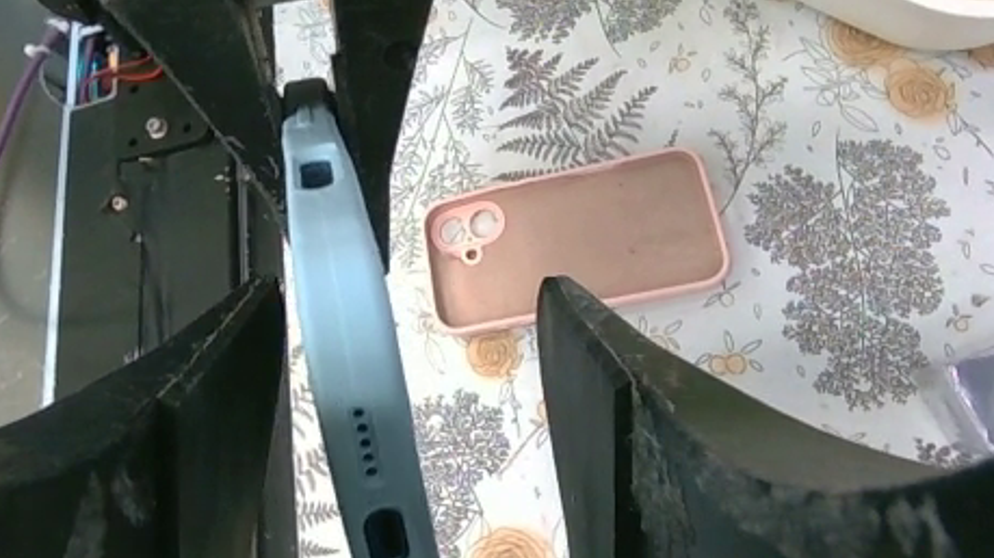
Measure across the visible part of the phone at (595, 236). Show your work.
Real size ≈ 15.1 cm
Opposite edges: (430, 269), (717, 212)
Size in pixels = √((717 − 430)² + (269 − 212)²) = 293 px
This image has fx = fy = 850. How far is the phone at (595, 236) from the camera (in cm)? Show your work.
Depth = focal length × real size ÷ size in pixels = 850 × 15.1 ÷ 293 = 43.8 cm
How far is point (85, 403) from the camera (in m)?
0.091
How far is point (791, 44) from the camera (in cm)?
44.8
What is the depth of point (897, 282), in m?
0.393
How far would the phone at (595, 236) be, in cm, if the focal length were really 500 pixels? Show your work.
Depth = focal length × real size ÷ size in pixels = 500 × 15.1 ÷ 293 = 25.8 cm
